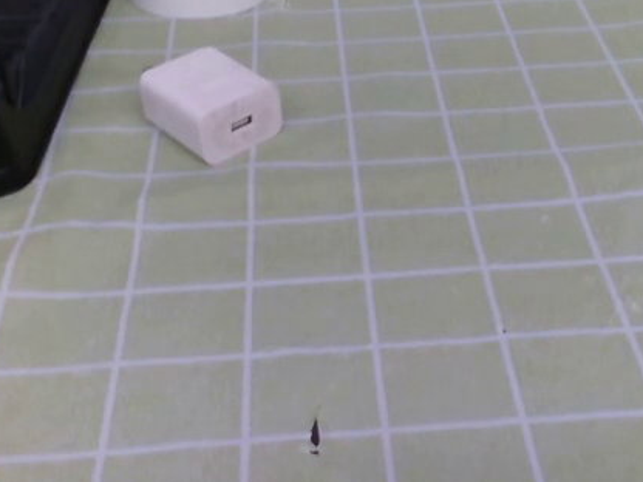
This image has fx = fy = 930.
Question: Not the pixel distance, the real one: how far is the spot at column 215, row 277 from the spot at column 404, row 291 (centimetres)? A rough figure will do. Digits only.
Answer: 8

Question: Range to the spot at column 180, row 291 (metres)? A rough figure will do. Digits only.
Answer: 0.38

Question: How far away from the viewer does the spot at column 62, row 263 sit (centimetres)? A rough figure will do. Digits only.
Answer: 40

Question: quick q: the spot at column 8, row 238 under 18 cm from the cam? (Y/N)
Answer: N.

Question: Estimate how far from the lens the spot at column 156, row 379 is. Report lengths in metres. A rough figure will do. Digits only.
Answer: 0.35

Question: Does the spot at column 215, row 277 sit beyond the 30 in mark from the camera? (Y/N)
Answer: N.

